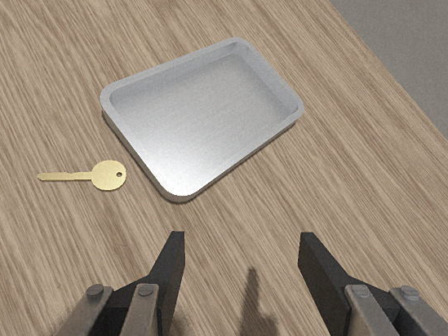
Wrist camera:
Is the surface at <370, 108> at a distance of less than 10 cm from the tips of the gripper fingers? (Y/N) N
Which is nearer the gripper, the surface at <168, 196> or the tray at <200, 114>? surface at <168, 196>
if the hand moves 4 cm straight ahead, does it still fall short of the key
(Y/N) Y
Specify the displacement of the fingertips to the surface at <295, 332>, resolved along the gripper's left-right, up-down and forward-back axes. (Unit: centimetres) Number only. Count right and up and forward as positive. (4.3, -9.3, 3.7)
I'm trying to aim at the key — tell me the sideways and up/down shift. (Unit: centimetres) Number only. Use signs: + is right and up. (-9.8, 1.7)
